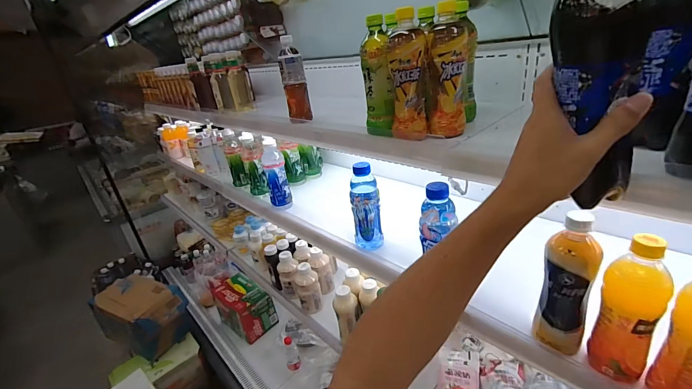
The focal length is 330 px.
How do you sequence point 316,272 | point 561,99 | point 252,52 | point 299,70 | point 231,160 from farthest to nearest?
point 252,52 → point 231,160 → point 316,272 → point 299,70 → point 561,99

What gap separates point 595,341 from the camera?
0.44m

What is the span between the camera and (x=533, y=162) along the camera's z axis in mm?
285

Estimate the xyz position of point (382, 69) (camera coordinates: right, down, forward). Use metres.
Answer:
(0.065, -0.225, 0.589)

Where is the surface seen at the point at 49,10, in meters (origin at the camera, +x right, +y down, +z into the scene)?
(-1.247, -0.774, 1.363)

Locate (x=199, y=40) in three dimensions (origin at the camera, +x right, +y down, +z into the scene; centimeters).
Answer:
(-75.5, -79.3, 166.9)

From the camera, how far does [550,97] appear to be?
298 mm

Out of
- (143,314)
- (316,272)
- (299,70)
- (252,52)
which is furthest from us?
(252,52)

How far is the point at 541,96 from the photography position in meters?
0.30

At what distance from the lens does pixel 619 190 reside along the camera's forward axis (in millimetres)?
318

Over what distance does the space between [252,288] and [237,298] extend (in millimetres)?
104

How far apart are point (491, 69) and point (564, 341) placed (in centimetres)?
57.6

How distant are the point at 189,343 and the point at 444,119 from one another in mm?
1480

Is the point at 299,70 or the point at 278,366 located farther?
the point at 278,366

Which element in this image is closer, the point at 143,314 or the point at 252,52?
the point at 143,314

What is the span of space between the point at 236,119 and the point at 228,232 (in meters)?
0.51

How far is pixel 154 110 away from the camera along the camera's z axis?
182.4 cm

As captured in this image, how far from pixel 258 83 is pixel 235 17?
0.26 m

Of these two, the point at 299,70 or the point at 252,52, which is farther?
the point at 252,52

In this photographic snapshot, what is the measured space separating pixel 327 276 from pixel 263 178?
389mm

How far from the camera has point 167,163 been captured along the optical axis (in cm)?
182.3

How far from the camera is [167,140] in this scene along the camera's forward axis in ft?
5.53

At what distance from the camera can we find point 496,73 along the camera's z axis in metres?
0.75
